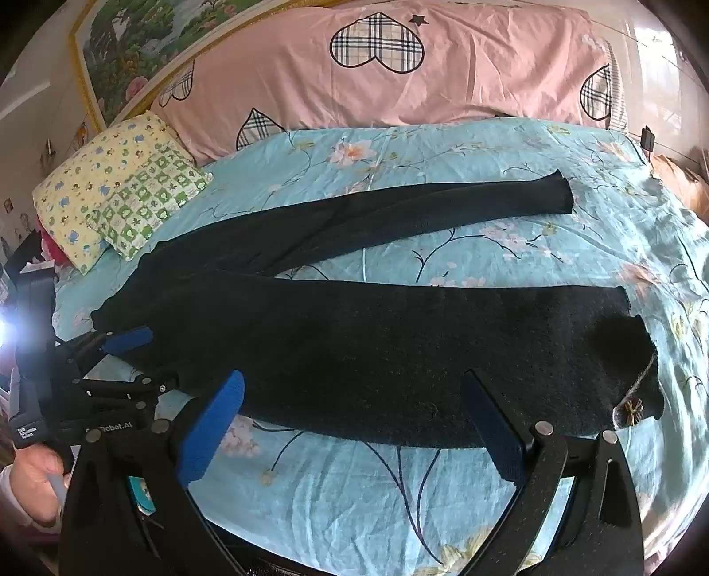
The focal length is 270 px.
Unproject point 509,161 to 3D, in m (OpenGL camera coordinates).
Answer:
(0.241, 0.201, -0.333)

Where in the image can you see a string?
[632,410]

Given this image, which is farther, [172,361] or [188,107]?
[188,107]

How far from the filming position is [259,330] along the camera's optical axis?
9.06 inches

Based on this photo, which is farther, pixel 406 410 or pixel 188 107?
pixel 188 107

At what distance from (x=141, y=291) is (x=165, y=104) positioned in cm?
68.3

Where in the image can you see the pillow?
[122, 194]

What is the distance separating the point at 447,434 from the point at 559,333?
0.095m

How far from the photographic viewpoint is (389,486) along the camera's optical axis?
0.116m

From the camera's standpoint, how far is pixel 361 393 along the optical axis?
158 mm

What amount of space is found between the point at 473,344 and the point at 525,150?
0.400m

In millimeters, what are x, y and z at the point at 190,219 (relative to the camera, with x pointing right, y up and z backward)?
(-376, 169, -538)

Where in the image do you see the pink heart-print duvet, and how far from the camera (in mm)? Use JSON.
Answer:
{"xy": [399, 75], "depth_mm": 469}

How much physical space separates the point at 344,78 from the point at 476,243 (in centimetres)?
53.1

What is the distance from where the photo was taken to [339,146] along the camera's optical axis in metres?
0.534

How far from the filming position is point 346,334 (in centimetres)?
19.5

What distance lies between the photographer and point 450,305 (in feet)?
0.604

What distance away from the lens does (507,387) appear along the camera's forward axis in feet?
0.426

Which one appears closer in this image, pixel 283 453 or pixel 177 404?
pixel 283 453

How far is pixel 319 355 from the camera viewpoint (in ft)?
0.618
